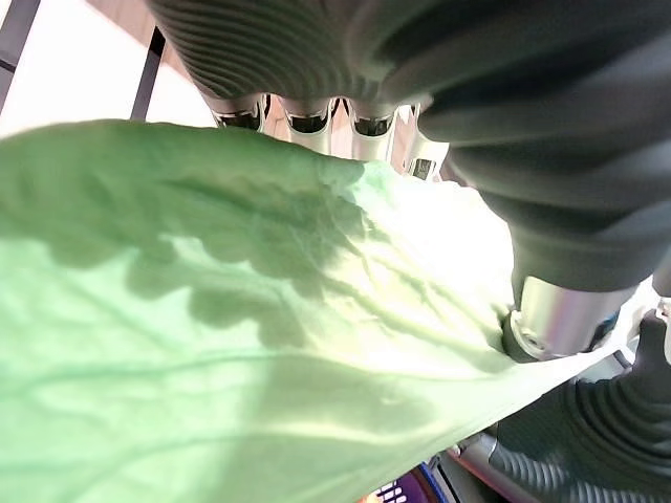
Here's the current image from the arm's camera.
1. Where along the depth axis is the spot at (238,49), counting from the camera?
0.075 metres
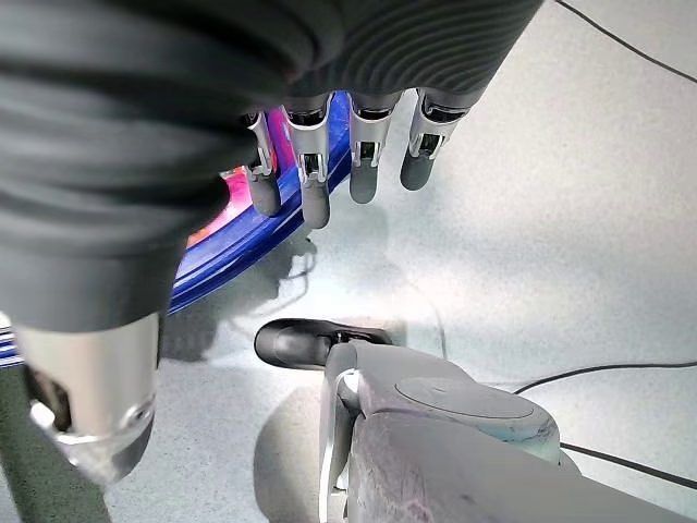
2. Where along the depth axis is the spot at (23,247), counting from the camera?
0.044 metres
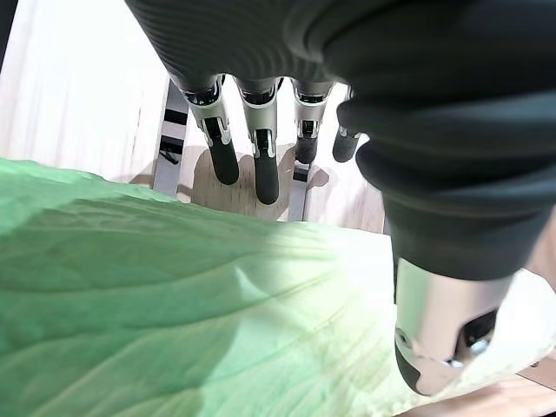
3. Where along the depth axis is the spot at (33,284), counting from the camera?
0.072 metres
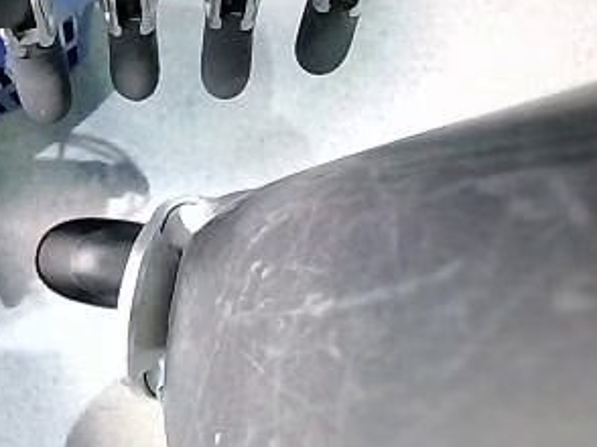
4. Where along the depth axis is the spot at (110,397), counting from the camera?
0.490 metres
